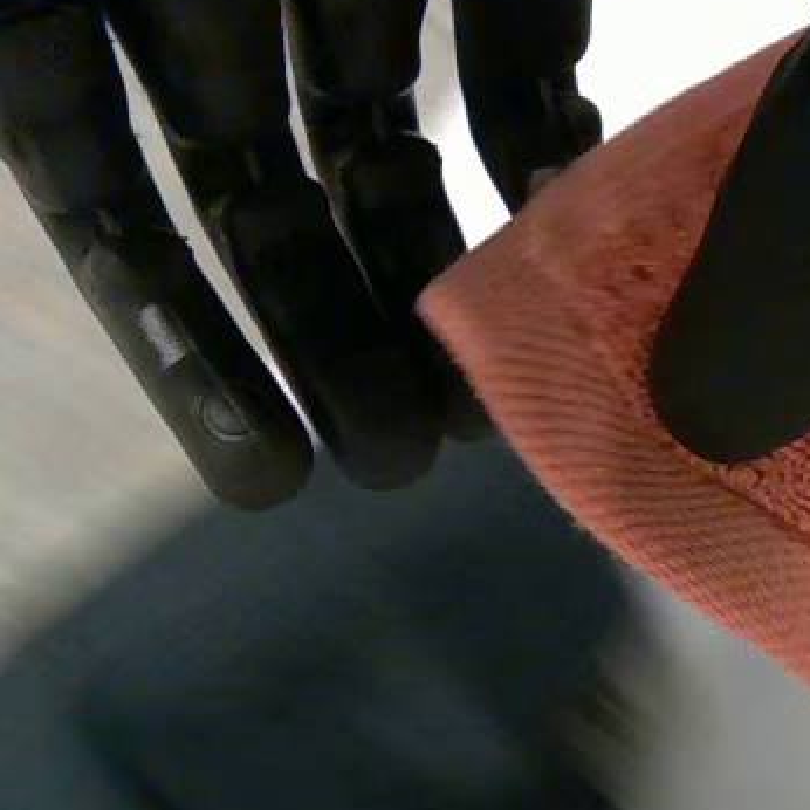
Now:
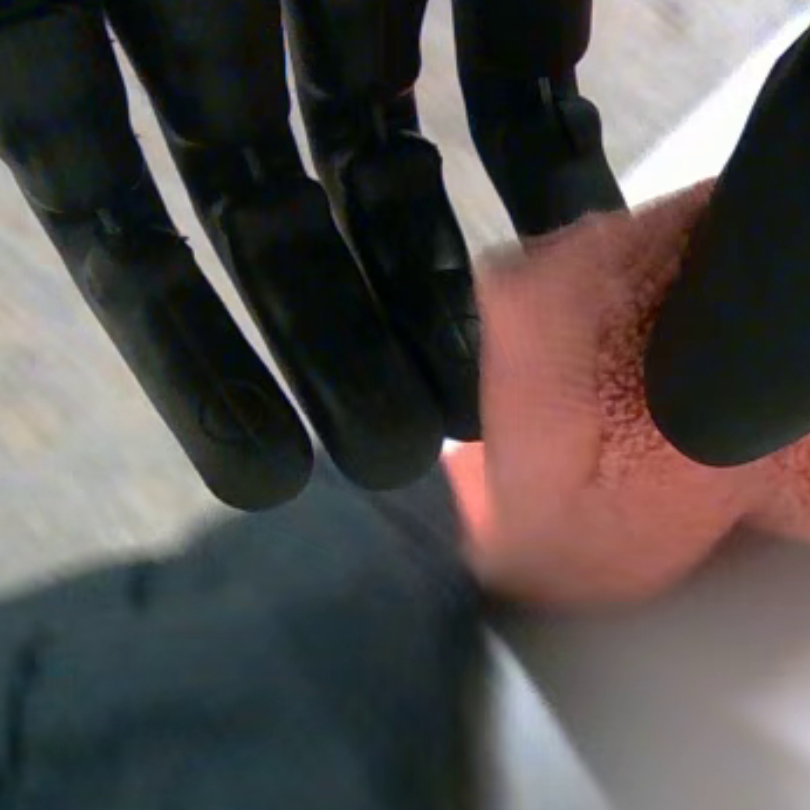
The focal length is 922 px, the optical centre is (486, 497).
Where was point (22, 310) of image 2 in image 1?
[0, 189]
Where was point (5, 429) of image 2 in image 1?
[17, 315]
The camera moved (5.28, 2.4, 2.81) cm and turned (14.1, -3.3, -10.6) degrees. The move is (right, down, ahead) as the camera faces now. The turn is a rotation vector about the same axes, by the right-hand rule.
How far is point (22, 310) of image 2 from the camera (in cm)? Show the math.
Match in image 1: (0, 189)
Lens distortion: small
Without the rotation = (0, 189) rotated by (-14.1, 3.3, 10.6) degrees = (130, 359)
Parallax in x = 130 − 22 = 108 px
Pixels from centre = 130 − 486 = -356 px
Depth = (focal length × move right − pixels from centre × move ahead) / parallax = (922 × 5.28 − (-356) × 2.81) / 108 = (4868.16 − (-1000.36)) / 108 = 5868.52 / 108 = 54.3 cm
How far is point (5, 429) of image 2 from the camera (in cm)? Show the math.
Match in image 1: (17, 315)
Lens distortion: small
Without the rotation = (17, 315) rotated by (-14.1, 3.3, 10.6) degrees = (112, 471)
Parallax in x = 112 − 5 = 107 px
Pixels from centre = 112 − 486 = -374 px
Depth = (focal length × move right − pixels from centre × move ahead) / parallax = (922 × 5.28 − (-374) × 2.81) / 107 = (4868.16 − (-1050.94)) / 107 = 5919.1 / 107 = 55.3 cm
